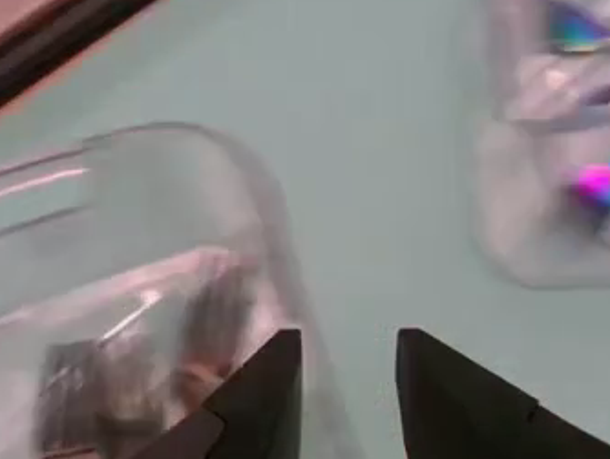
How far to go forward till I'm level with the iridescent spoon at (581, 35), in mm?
About 198 mm, forward only.
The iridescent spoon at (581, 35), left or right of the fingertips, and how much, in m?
0.126 m to the right.
